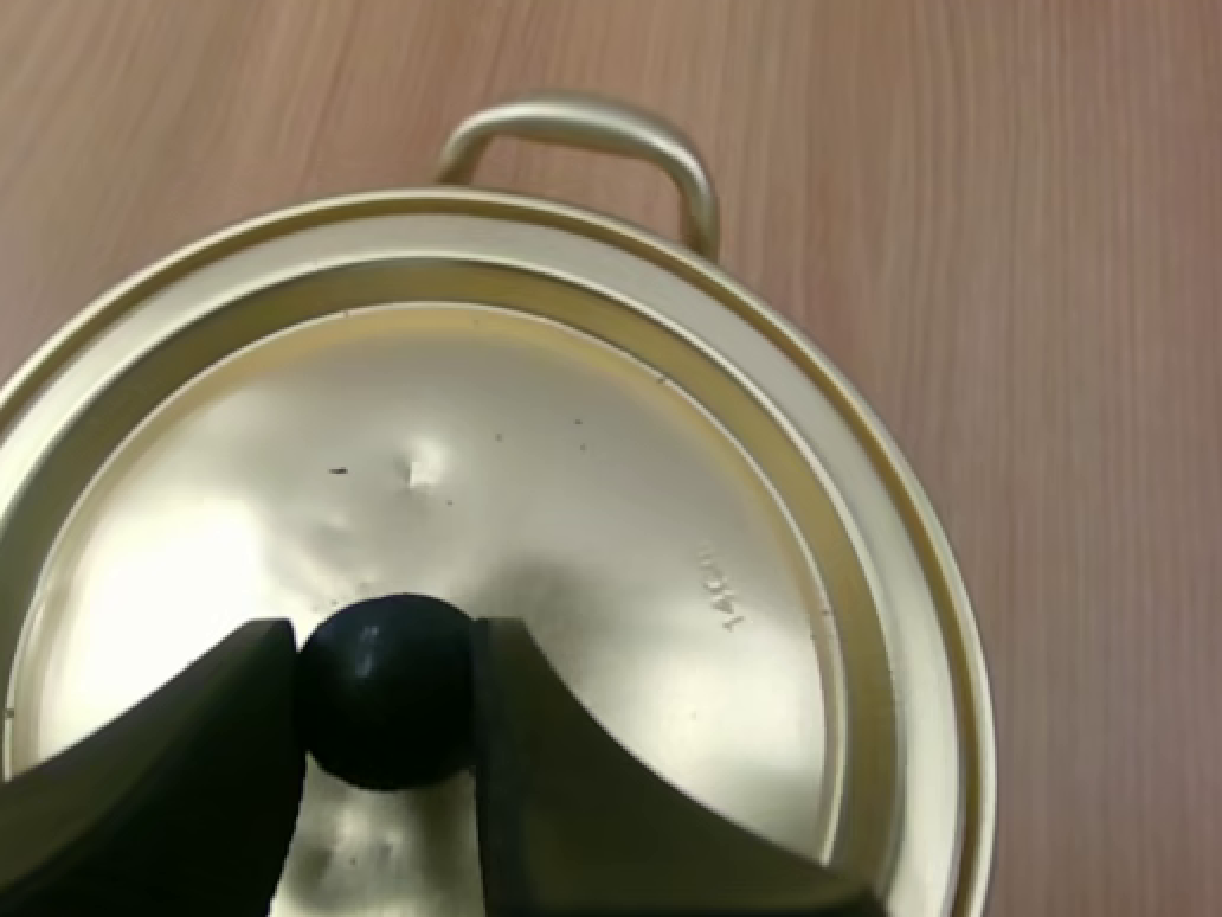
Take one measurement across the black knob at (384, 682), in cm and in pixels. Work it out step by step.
True span ≈ 2.5 cm
Edges: (384, 598), (384, 790)
Span in pixels = 790 - 598 = 192 px
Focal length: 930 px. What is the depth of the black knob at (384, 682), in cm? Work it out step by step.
Distance = focal length * true span / span in pixels = 930 * 2.5 / 192 = 12.1 cm
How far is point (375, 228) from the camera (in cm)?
15.9
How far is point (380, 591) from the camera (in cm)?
14.6
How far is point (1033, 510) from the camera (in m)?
0.227
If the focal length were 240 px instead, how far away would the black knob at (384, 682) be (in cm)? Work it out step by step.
Distance = focal length * true span / span in pixels = 240 * 2.5 / 192 = 3.1 cm
